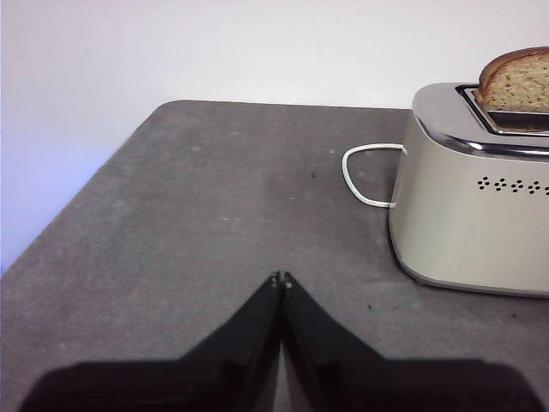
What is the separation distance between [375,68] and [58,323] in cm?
69.8

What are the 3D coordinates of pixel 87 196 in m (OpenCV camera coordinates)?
(-0.284, -0.015, 0.574)

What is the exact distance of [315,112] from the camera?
0.807m

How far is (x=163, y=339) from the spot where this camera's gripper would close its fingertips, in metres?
0.294

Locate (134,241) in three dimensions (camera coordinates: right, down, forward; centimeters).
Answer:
(-18.6, 4.4, 49.4)

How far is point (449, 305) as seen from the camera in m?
0.414

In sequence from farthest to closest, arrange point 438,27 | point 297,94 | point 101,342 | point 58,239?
point 297,94 > point 438,27 > point 58,239 > point 101,342

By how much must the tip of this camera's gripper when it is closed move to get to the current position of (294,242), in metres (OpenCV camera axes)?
(0.017, 0.019, 0.360)

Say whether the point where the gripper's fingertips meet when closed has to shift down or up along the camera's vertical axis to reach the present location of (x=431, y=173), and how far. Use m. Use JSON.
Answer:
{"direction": "up", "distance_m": 0.057}

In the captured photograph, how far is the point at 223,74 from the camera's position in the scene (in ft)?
2.702

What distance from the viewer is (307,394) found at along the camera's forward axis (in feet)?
0.271

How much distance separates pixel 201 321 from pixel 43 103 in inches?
29.02

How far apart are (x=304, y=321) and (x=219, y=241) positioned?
16.09 inches

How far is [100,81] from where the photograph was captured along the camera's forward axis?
0.845 m

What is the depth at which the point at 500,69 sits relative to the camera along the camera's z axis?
14.95 inches

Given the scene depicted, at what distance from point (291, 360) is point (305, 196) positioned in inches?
18.59

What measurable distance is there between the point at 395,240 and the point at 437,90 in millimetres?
169

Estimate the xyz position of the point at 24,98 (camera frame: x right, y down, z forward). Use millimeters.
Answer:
(-568, -240, 865)

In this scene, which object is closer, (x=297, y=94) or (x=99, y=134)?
(x=297, y=94)

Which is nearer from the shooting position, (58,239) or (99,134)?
(58,239)

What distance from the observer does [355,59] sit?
2.579ft

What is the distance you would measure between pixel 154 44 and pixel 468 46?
2.035 ft

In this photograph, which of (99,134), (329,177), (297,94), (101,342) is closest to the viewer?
(101,342)

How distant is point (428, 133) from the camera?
0.351 meters

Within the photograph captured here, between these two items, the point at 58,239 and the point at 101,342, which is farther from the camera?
the point at 58,239

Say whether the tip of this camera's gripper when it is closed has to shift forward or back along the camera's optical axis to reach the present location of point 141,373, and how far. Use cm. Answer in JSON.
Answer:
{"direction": "back", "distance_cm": 7.7}

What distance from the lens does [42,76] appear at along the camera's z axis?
0.842 meters
